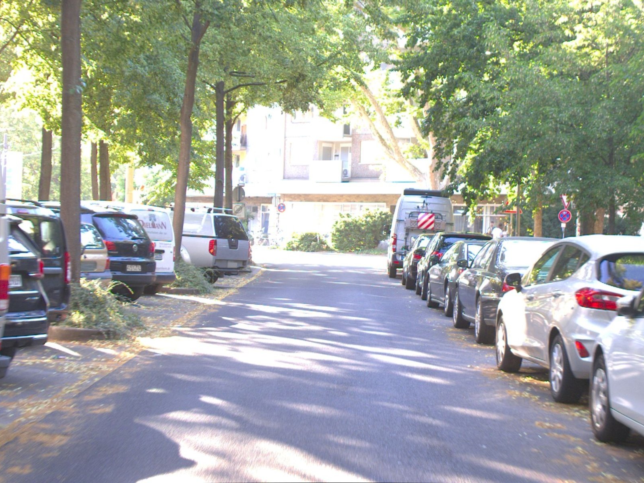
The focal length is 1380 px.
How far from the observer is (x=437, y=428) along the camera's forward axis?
10246 millimetres

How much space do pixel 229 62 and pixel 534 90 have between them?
1212 cm

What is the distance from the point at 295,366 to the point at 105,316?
3.55 meters

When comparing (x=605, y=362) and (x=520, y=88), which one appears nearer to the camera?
(x=605, y=362)

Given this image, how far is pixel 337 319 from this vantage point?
21.2 metres

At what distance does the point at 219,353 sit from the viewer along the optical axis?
1565cm

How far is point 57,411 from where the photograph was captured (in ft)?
35.2

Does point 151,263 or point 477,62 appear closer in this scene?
point 151,263

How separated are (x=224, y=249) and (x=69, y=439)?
23003 mm

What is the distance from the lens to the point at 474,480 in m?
8.16

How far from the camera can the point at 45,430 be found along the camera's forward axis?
980 cm

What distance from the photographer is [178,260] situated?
27410 millimetres

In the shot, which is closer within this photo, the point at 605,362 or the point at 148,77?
the point at 605,362

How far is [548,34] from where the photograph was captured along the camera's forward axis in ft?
118

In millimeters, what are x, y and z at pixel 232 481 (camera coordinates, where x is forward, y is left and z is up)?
(8029, 520, -1385)

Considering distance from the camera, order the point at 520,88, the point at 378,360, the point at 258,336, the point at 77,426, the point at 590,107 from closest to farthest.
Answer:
the point at 77,426 < the point at 378,360 < the point at 258,336 < the point at 590,107 < the point at 520,88

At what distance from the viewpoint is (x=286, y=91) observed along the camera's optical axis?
161 feet

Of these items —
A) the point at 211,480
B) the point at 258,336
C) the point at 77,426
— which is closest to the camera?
the point at 211,480

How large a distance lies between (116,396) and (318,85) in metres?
31.1

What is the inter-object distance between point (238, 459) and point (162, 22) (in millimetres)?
24803

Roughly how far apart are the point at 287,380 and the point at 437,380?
4.79 ft

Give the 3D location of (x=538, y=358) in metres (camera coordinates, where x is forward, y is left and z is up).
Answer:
(14.36, -2.25, -1.20)

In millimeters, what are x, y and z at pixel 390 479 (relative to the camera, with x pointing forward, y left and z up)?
(8135, -402, -1391)
